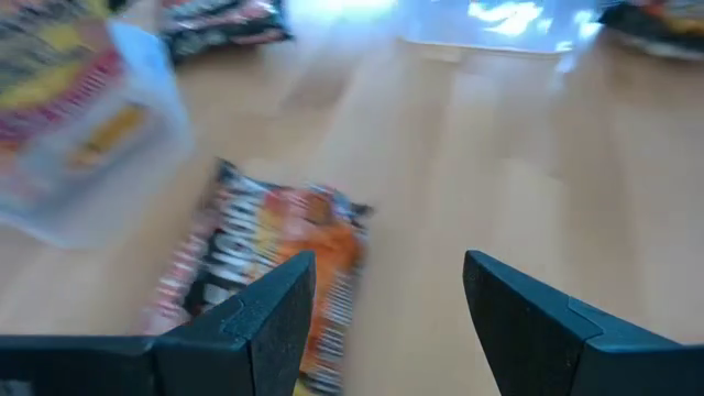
- how far do my fingers have to go to hit the packet at pixel (x=206, y=23), each way
(in m) A rough figure will do.
= 0.15 left; 0.10 up; 0.27 forward
